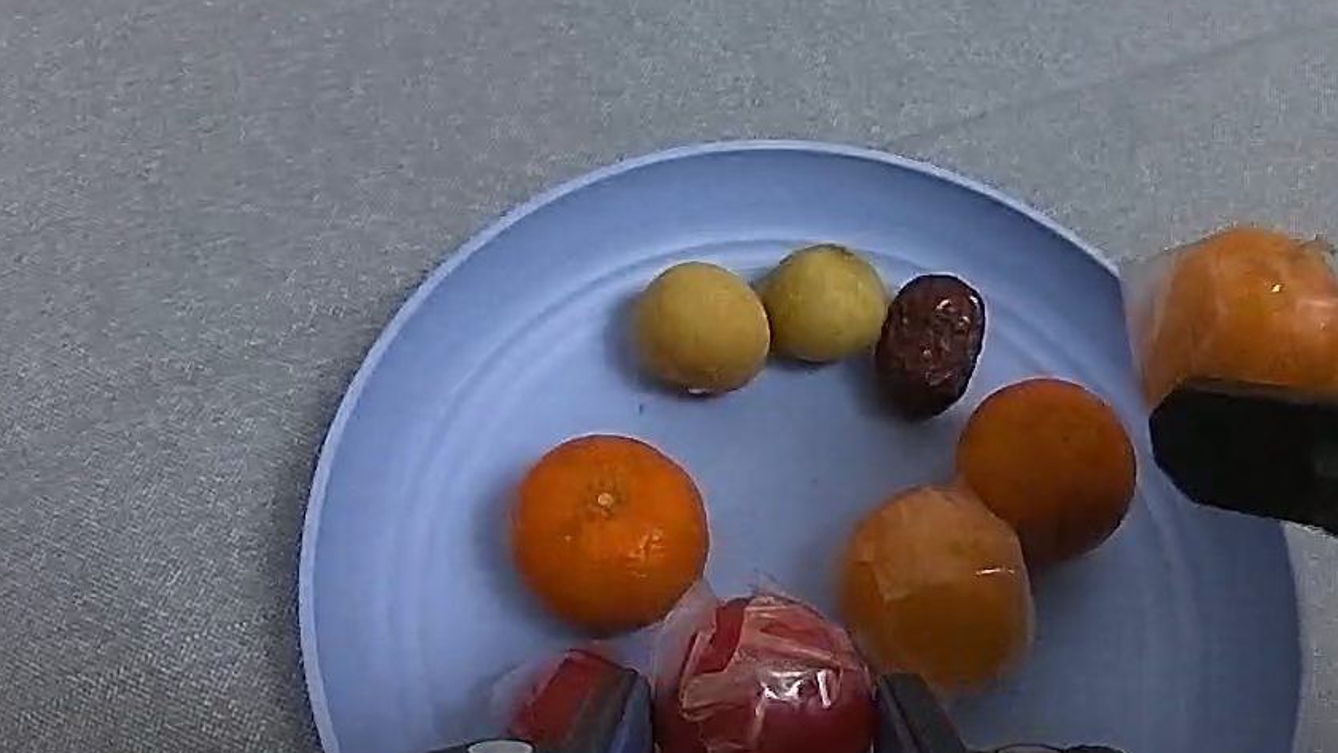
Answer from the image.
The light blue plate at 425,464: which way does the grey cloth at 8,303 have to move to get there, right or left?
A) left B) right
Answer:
B
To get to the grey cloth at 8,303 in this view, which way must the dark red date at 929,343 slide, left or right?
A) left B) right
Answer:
A
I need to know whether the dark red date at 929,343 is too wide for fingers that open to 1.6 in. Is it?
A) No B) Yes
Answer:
A
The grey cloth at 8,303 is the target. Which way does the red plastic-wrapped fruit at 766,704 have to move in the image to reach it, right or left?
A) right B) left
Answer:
B
